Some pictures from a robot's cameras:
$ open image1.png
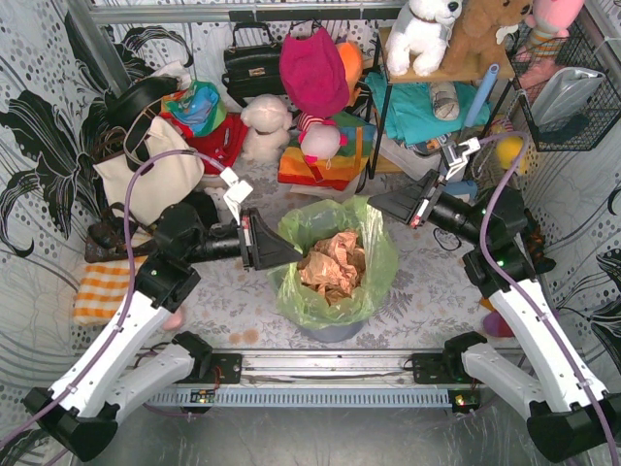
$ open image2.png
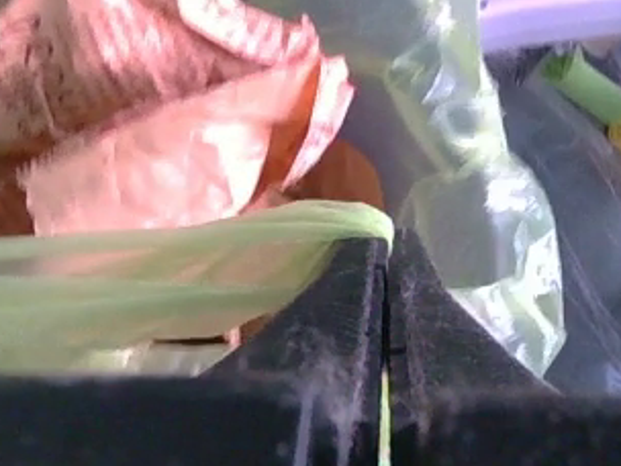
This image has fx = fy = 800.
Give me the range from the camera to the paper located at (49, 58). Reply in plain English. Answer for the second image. The estimated depth of the paper located at (49, 58) from the camera is 7.2 in.
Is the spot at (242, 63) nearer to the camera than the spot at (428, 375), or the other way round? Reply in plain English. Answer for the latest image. Of the spot at (428, 375) and the spot at (242, 63), the lower depth value goes to the spot at (428, 375).
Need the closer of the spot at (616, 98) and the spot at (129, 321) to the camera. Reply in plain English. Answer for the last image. Between the spot at (616, 98) and the spot at (129, 321), the one closer to the camera is the spot at (129, 321).
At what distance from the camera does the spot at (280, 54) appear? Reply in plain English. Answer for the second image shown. The camera is separated from the spot at (280, 54) by 7.7 in.
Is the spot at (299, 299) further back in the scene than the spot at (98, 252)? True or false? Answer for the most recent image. false
